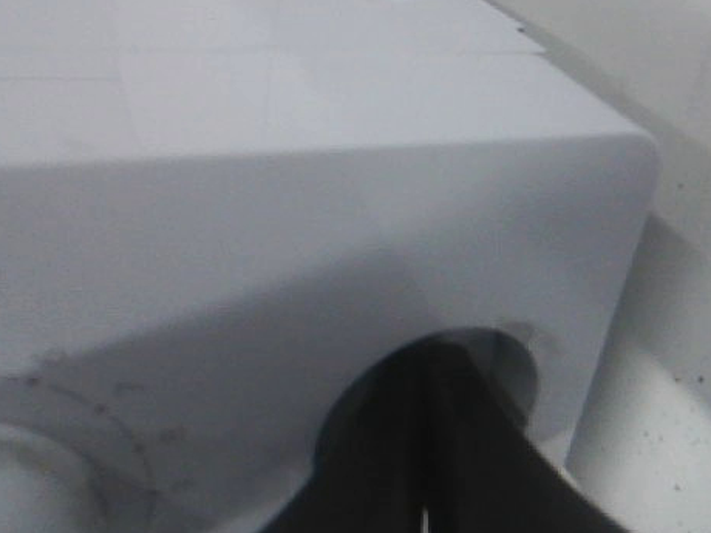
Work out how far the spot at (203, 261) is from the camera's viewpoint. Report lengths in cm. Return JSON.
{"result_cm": 8.4}
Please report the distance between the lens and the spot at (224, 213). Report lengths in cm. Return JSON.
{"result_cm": 8.2}
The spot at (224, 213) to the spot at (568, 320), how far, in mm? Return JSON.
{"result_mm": 54}
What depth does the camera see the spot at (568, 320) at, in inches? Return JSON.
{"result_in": 4.3}
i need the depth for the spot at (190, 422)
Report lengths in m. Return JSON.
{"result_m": 0.094}
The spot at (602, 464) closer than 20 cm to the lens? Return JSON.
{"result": true}
